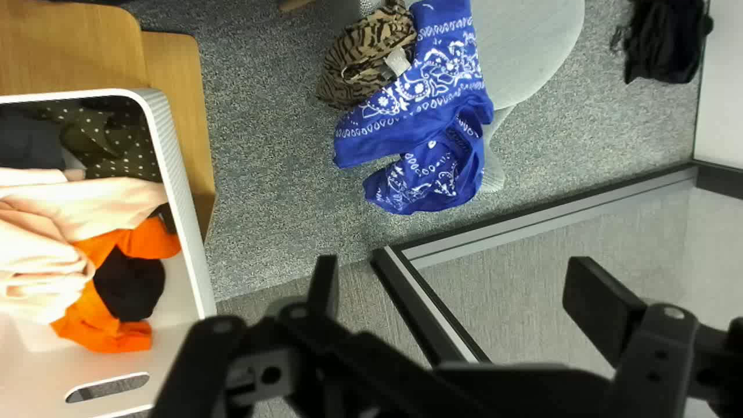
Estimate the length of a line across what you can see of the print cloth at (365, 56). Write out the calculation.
Physical size: about 7.7 cm
Opposite edges: (345, 28), (385, 85)
Size in pixels = sqrt((385 - 345)^2 + (85 - 28)^2) = 70 px
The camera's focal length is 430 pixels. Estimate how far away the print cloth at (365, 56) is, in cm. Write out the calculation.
Depth = focal length * physical size / size in pixels = 430 * 7.7 / 70 = 47.3 cm
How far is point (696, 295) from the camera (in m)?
1.881
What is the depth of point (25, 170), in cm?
47.6
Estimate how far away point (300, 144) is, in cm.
130.2
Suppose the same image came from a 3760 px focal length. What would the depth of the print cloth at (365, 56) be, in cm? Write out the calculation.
Depth = focal length * physical size / size in pixels = 3760 * 7.7 / 70 = 413.6 cm
